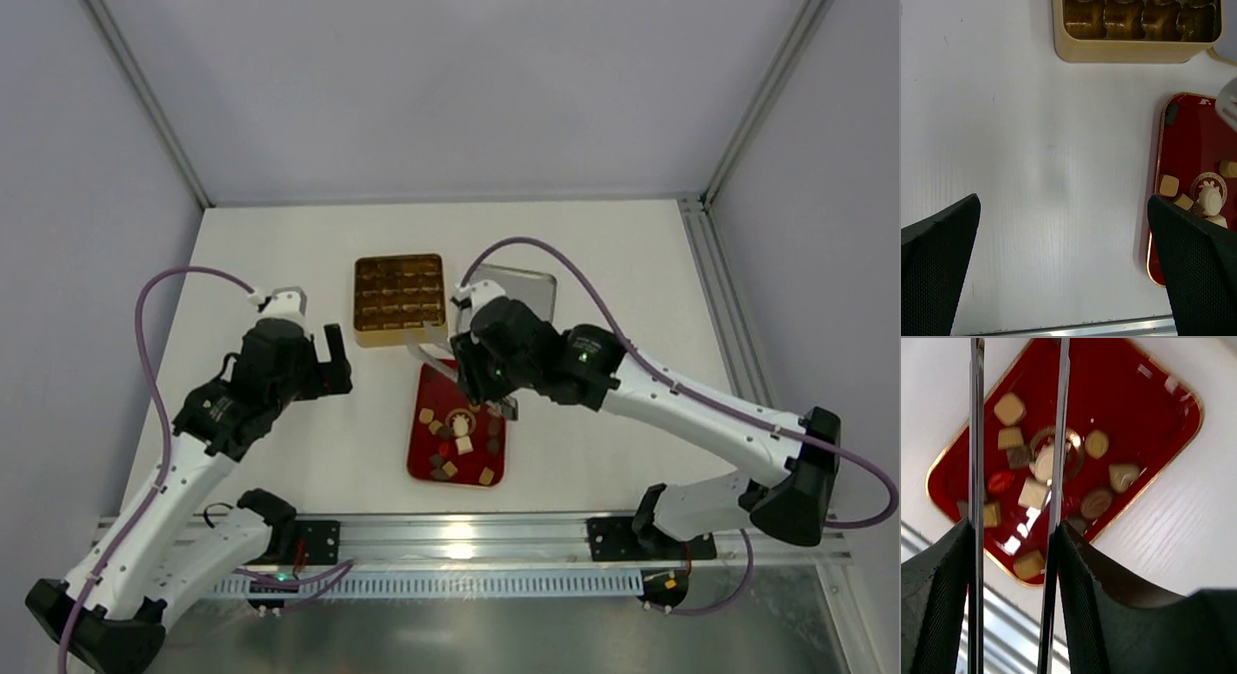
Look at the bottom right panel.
How far would my fingertips travel in a straight line to get to the red tray located at (1135,394)?
a) 56.3 cm
b) 35.1 cm
c) 22.0 cm
d) 13.7 cm
-> c
How far left or right should I steer the arm to line up with the chocolate located at (1033,494), in cm?
-> 1.5 cm to the right
How far ahead along the tool axis is the chocolate located at (1033,494) from the TCP?
a) 7.1 cm
b) 12.1 cm
c) 4.2 cm
-> b
